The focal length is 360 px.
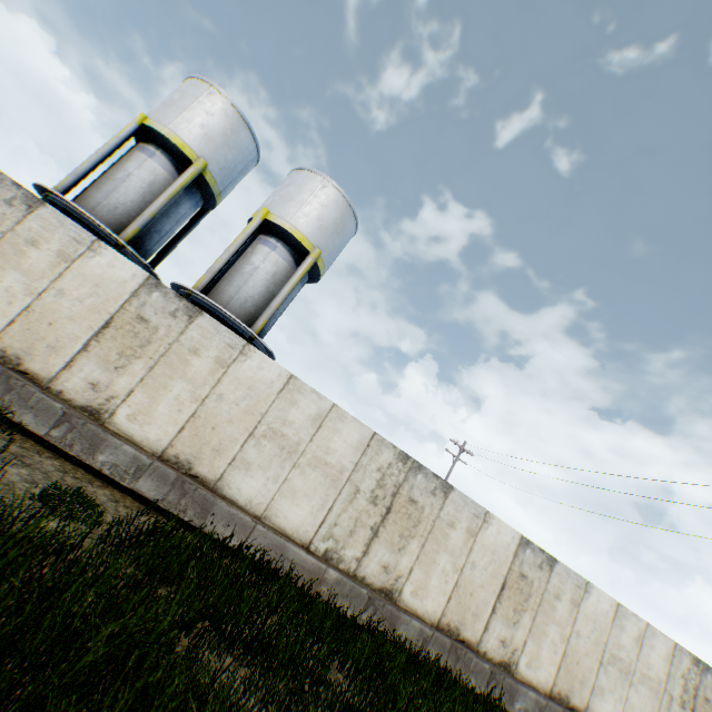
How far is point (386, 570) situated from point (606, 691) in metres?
7.21

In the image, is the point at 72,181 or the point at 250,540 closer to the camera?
the point at 250,540

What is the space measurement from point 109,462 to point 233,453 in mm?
2253

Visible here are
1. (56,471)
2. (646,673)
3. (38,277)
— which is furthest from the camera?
(646,673)

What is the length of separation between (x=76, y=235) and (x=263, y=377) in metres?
4.77

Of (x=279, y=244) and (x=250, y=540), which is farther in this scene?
(x=279, y=244)

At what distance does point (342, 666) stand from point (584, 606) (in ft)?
25.3

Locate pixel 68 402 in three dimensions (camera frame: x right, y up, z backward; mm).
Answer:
(-5535, -889, -6852)

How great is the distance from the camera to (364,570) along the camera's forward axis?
8016mm

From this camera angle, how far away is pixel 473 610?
8.64 metres

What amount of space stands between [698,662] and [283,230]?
19.8m

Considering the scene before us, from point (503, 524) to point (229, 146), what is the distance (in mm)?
17260

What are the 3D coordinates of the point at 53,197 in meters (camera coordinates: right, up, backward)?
(-10.60, 5.56, -12.49)

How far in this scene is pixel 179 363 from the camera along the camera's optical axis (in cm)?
754

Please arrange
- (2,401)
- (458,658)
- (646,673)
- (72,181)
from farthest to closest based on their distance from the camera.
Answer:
(72,181)
(646,673)
(458,658)
(2,401)

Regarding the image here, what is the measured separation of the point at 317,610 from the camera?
6.87 meters

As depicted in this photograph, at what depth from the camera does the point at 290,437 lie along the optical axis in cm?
798

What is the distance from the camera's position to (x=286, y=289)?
14.6m

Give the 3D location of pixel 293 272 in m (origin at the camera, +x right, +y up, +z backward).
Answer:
(-2.72, 3.63, -15.38)

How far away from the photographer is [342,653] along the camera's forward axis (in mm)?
5773

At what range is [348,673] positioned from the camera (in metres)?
5.60

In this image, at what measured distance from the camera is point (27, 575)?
350 centimetres

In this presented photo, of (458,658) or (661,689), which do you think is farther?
(661,689)
